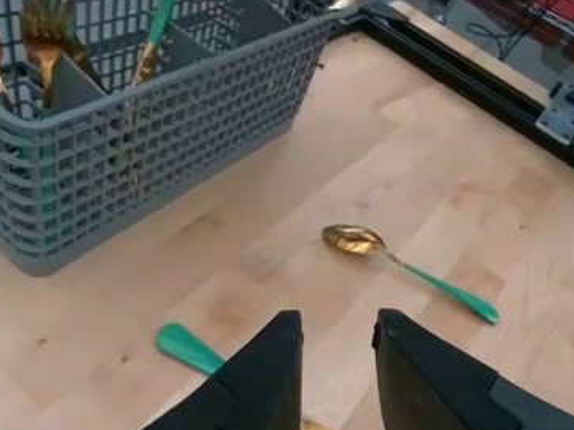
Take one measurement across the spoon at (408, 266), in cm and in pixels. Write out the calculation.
True size ≈ 16.1 cm
Edges: (328, 227), (496, 309)
Size in the image = √((496 - 328)² + (309 - 227)²) = 187 px
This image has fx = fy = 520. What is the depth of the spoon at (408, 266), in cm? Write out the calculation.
Depth = focal length × true size / size in the image = 520 × 16.1 / 187 = 44.8 cm
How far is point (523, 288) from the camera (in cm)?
48.2
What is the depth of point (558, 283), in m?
0.501
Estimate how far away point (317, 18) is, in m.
0.427
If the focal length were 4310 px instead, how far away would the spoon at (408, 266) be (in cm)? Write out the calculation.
Depth = focal length × true size / size in the image = 4310 × 16.1 / 187 = 371.1 cm
